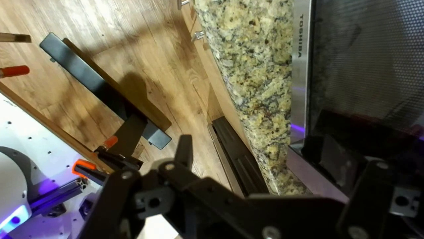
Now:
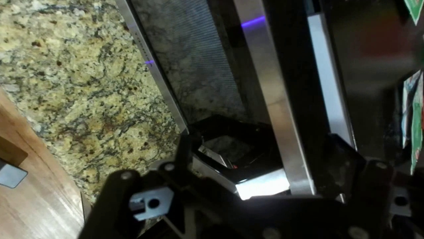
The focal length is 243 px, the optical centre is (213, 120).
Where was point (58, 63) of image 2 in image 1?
[266, 41]
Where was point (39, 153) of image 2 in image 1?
[180, 124]
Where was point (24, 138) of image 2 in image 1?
[170, 110]
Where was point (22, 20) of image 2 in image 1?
[245, 0]
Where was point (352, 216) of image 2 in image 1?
on the gripper
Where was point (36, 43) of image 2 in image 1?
[252, 22]
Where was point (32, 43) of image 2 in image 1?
[249, 22]
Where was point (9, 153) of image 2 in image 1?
[159, 121]
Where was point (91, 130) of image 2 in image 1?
[281, 109]
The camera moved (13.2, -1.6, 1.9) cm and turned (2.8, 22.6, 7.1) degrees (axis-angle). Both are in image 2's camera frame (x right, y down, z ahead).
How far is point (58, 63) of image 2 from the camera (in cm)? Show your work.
Match in image 1: (266, 41)
Lens distortion: small
With the camera's turn undone = (266, 41) rotated by (-2.8, -22.6, -7.1) degrees = (160, 54)
Shift in x = 160 − 58 = 102 px
Pixels from centre = 160 − 213 = -53 px
Depth = (focal length × move right − pixels from centre × move ahead) ÷ shift = (243 × 13.2 − (-53) × 1.9) ÷ 102 = (3207.6 − (-100.7)) ÷ 102 = 3308.3 ÷ 102 = 32.4 cm
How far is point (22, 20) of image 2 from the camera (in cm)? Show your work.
Match in image 1: (245, 0)
Lens distortion: small
With the camera's turn undone = (245, 0) rotated by (-2.8, -22.6, -7.1) degrees = (133, 13)
Shift in x = 133 − 22 = 111 px
Pixels from centre = 133 − 213 = -80 px
Depth = (focal length × move right − pixels from centre × move ahead) ÷ shift = (243 × 13.2 − (-80) × 1.9) ÷ 111 = (3207.6 − (-152)) ÷ 111 = 3359.6 ÷ 111 = 30.3 cm
